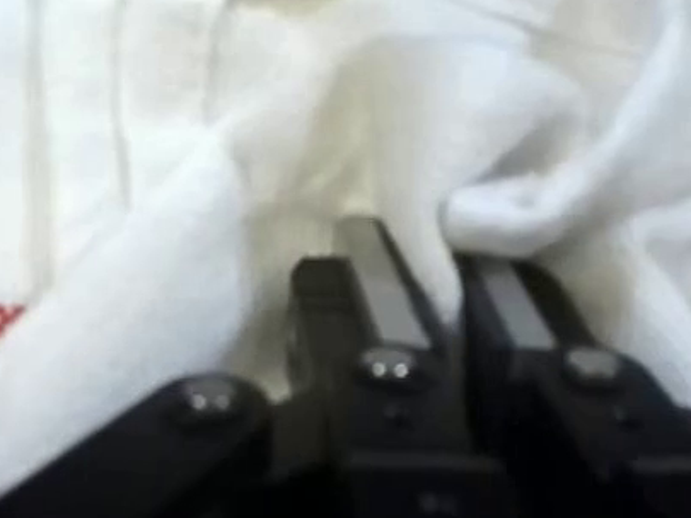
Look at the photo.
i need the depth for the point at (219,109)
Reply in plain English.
0.156 metres from the camera.
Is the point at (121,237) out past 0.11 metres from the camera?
Yes.
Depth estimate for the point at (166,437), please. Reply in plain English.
About 0.112 metres from the camera.
